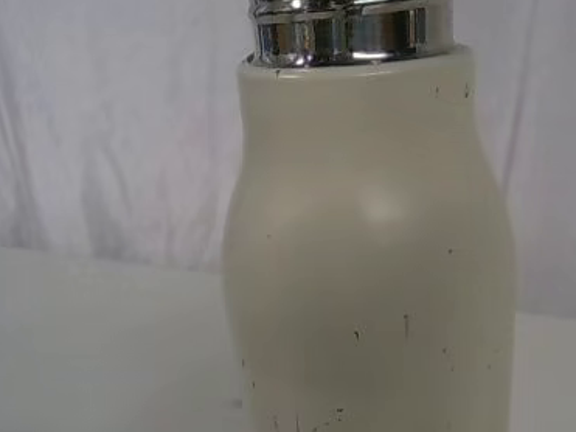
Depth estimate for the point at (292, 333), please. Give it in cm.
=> Estimated at 11.8 centimeters.
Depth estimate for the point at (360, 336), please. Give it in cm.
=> Estimated at 11.4 centimeters.
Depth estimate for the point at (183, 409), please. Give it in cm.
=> Estimated at 36.3 centimeters.
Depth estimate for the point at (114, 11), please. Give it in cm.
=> Estimated at 59.0 centimeters.
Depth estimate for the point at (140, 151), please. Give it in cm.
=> Estimated at 62.5 centimeters.
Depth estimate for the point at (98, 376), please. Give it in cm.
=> Estimated at 41.0 centimeters.
